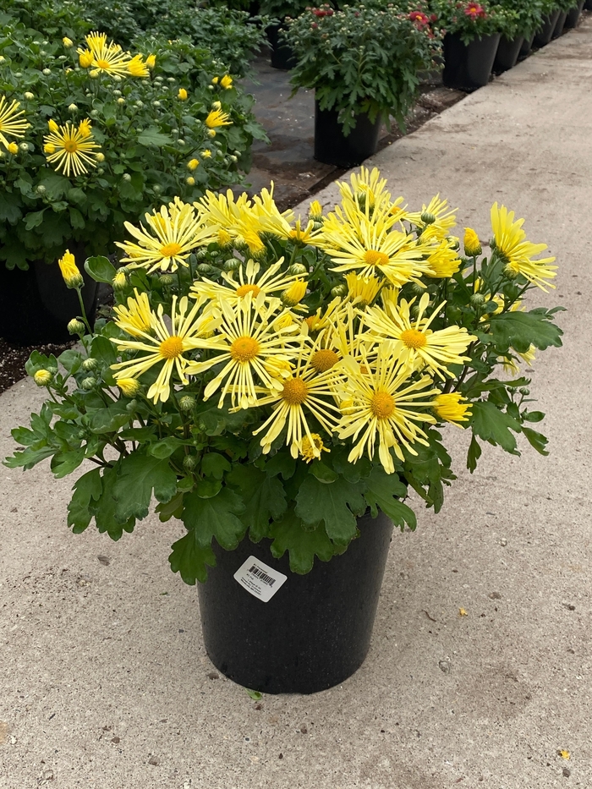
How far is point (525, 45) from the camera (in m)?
9.133
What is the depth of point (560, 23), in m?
10.484
